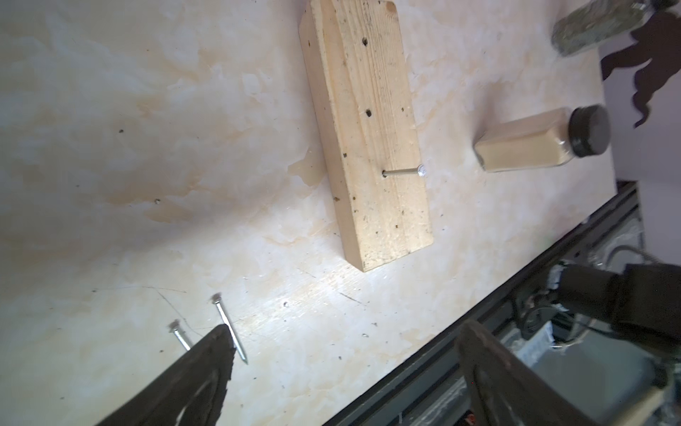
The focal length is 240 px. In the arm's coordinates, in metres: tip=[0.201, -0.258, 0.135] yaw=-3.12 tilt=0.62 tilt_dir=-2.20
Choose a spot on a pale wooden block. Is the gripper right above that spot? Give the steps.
Pale wooden block: pixel (351, 37)
Going straight down, the gripper lands at: (287, 267)
Error right in the image ≈ 0.041 m
Error up in the image ≈ 0.172 m
Image right, in the arm's axes = (cos(yaw), sin(yaw)) = (cos(-3.12), sin(-3.12)) = (-1.000, -0.022)
Image up, in the arm's axes = (-sin(yaw), cos(yaw)) = (0.022, -1.000)
Move = error right * image right + error up * image up = 0.041 * (-1.000, -0.022) + 0.172 * (0.022, -1.000) = (-0.037, -0.173) m
New position = tip + move = (0.201, -0.258) + (-0.037, -0.173) = (0.164, -0.431) m
Length of the move = sqrt((-0.037)^2 + (-0.173)^2) = 0.177 m
Lined up (within 0.02 m)? 0.177 >= 0.02, so no
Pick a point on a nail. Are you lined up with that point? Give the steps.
Nail: pixel (403, 172)
Going straight down, the gripper lands at: (287, 267)
Error right in the image ≈ 0.073 m
Error up in the image ≈ 0.073 m
Image right, in the arm's axes = (cos(yaw), sin(yaw)) = (cos(-3.12), sin(-3.12)) = (-1.000, -0.022)
Image up, in the arm's axes = (-sin(yaw), cos(yaw)) = (0.022, -1.000)
Move = error right * image right + error up * image up = 0.073 * (-1.000, -0.022) + 0.073 * (0.022, -1.000) = (-0.071, -0.075) m
New position = tip + move = (0.201, -0.258) + (-0.071, -0.075) = (0.130, -0.333) m
Length of the move = sqrt((-0.071)^2 + (-0.075)^2) = 0.103 m
Lined up (within 0.02 m)? 0.103 >= 0.02, so no
